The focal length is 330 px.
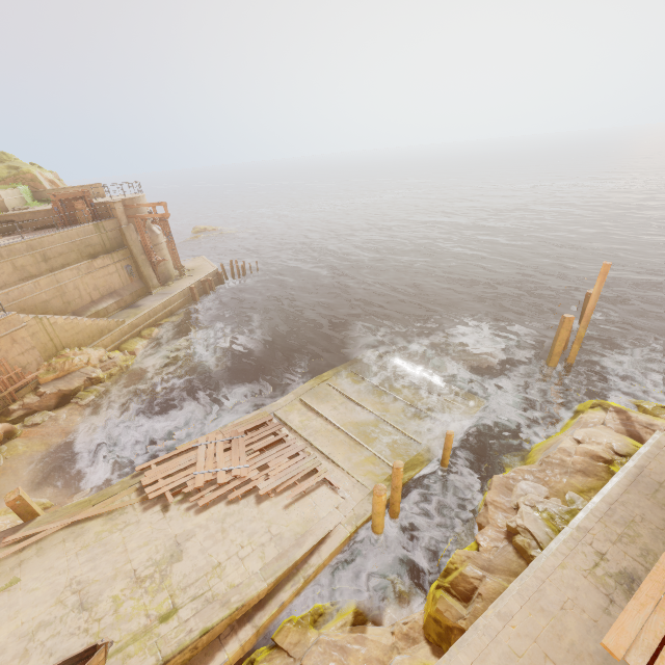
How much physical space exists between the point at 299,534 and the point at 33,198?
32063mm

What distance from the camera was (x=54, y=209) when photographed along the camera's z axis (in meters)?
22.7

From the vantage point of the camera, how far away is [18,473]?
527 inches

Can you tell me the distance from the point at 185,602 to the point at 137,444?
905 cm

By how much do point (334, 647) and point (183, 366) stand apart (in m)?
16.7

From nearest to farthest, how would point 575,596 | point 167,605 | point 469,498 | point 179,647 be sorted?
point 575,596, point 179,647, point 167,605, point 469,498

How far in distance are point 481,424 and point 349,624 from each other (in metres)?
9.68

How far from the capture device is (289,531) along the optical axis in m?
9.84

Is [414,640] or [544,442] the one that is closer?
[414,640]

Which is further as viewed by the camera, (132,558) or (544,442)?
(544,442)

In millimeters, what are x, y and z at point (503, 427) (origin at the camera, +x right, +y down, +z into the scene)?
(7502, 4173, 14594)

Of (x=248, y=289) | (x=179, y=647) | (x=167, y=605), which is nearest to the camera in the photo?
(x=179, y=647)

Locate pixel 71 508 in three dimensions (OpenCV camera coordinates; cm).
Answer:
(-804, 542, 1023)

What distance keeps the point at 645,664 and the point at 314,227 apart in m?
58.3

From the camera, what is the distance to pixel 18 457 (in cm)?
1402

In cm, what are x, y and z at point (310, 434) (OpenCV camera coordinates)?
(-92, 422, 1372)

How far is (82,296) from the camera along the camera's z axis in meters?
21.9

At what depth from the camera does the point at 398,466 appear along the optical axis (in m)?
9.81

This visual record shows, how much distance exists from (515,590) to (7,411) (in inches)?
821

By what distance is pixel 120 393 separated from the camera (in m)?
18.1

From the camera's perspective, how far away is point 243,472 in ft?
37.8

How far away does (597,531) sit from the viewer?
6965mm

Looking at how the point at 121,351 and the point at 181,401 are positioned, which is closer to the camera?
the point at 181,401
